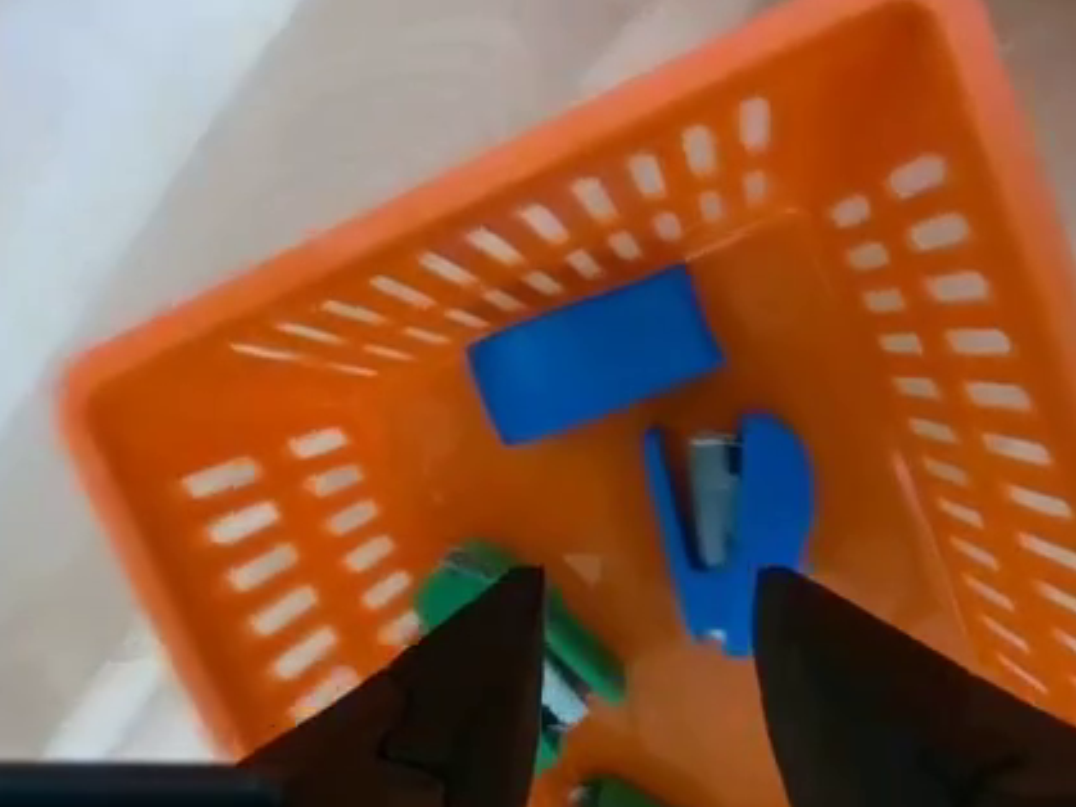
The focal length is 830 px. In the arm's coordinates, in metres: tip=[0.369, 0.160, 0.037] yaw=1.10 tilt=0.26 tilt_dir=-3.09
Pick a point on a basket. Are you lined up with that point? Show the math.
Basket: pixel (948, 373)
Spot straight below the gripper: (654, 552)
Error right in the picture ~ 0.040 m
Error up in the picture ~ 0.030 m
Picture right, in the arm's axes = (cos(yaw), sin(yaw)) = (cos(1.10), sin(1.10)) = (0.454, 0.891)
Picture up, in the arm's axes = (-sin(yaw), cos(yaw)) = (-0.891, 0.454)
Move = error right * picture right + error up * picture up = 0.040 * (0.454, 0.891) + 0.030 * (-0.891, 0.454) = (-0.009, 0.049) m
New position = tip + move = (0.369, 0.160) + (-0.009, 0.049) = (0.360, 0.209) m
Distance to move = sqrt((-0.009)**2 + 0.049**2) = 0.050 m
Lined up (within 0.02 m)? 0.050 >= 0.02, so no
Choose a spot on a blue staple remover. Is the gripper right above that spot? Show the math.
Blue staple remover: pixel (730, 510)
Spot straight below the gripper: (654, 552)
Error right in the picture ~ 0.012 m
Error up in the picture ~ 0.008 m
Picture right, in the arm's axes = (cos(yaw), sin(yaw)) = (cos(1.10), sin(1.10)) = (0.454, 0.891)
Picture up, in the arm's axes = (-sin(yaw), cos(yaw)) = (-0.891, 0.454)
Move = error right * picture right + error up * picture up = 0.012 * (0.454, 0.891) + 0.008 * (-0.891, 0.454) = (-0.002, 0.014) m
New position = tip + move = (0.369, 0.160) + (-0.002, 0.014) = (0.367, 0.174) m
Distance to move = sqrt((-0.002)**2 + 0.014**2) = 0.014 m
Lined up (within 0.02 m)? 0.014 < 0.02, so yes
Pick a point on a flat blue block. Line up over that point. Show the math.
Flat blue block: pixel (586, 353)
Spot straight below the gripper: (654, 552)
Error right in the picture ~ -0.010 m
Error up in the picture ~ 0.033 m
Picture right, in the arm's axes = (cos(yaw), sin(yaw)) = (cos(1.10), sin(1.10)) = (0.454, 0.891)
Picture up, in the arm's axes = (-sin(yaw), cos(yaw)) = (-0.891, 0.454)
Move = error right * picture right + error up * picture up = -0.010 * (0.454, 0.891) + 0.033 * (-0.891, 0.454) = (-0.034, 0.006) m
New position = tip + move = (0.369, 0.160) + (-0.034, 0.006) = (0.335, 0.166) m
Distance to move = sqrt((-0.034)**2 + 0.006**2) = 0.035 m
Lined up before moving (within 0.02 m)? 0.035 >= 0.02, so no
